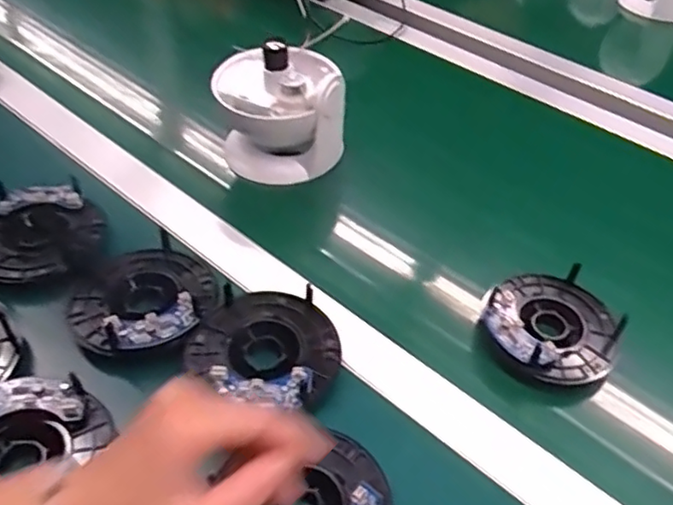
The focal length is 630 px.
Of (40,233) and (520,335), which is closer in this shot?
(520,335)

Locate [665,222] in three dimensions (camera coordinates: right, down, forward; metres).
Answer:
(0.494, -0.045, 0.913)

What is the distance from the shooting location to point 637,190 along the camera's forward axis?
929 mm

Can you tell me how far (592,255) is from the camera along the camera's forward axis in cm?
96.6

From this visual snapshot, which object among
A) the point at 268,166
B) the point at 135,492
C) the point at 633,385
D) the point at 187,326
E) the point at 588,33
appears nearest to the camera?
the point at 135,492

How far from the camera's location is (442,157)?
3.238 ft

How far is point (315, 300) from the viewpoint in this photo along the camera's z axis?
0.46 metres

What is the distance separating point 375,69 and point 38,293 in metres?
0.57

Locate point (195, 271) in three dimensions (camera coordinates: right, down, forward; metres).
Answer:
(-0.108, 0.014, 0.489)

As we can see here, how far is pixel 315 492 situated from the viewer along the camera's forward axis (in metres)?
0.37

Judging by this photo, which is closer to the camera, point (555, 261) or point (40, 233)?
point (40, 233)

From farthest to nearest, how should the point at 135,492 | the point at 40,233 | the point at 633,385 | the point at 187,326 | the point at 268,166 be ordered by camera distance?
the point at 633,385, the point at 268,166, the point at 40,233, the point at 187,326, the point at 135,492

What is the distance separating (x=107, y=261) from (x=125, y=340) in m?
0.10

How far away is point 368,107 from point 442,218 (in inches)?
9.10

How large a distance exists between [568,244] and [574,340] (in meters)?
0.57

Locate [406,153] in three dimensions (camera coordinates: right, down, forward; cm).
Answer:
(11.0, -15.6, 97.9)

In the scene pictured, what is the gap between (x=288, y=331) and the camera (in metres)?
0.44

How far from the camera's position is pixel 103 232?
52.6 centimetres

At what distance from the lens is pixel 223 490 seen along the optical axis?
0.921ft

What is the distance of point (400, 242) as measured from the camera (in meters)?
1.05

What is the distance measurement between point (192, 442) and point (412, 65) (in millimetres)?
729

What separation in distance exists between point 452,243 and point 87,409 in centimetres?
73.6
